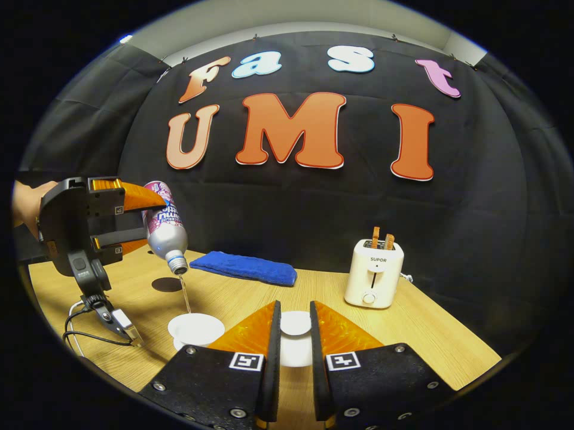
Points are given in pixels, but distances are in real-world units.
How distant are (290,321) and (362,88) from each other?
0.767 metres

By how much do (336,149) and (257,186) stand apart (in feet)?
1.039

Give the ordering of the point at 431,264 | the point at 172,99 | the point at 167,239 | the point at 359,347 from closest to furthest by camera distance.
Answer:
the point at 359,347 < the point at 167,239 < the point at 431,264 < the point at 172,99

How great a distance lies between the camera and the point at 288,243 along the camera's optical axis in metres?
0.696

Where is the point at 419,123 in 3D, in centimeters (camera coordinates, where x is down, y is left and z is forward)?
(-34.5, -43.0, 45.0)

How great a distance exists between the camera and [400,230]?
0.551 m

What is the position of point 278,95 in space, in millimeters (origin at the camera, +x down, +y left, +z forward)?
(-530, 38, 616)

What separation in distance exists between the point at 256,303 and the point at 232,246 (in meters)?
0.368

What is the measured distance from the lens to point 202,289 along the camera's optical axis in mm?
474

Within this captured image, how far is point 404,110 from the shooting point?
18.16 inches

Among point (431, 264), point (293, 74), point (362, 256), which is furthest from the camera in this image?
point (293, 74)

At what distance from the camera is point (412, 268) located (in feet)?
1.781

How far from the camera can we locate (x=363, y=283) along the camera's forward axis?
1.292 feet

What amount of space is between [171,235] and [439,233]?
708mm

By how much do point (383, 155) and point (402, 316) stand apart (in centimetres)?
52.6

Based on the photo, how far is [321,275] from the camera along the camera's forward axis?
65.9 cm

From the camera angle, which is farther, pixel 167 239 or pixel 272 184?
pixel 272 184

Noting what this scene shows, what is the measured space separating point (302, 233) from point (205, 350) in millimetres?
618

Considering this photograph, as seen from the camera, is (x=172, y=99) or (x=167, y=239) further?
(x=172, y=99)

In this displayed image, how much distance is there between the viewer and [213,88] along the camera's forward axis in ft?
2.309

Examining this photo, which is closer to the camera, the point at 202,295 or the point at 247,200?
the point at 202,295

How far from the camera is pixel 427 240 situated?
510mm

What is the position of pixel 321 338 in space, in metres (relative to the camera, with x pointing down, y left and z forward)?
(0.082, -0.019, 0.089)
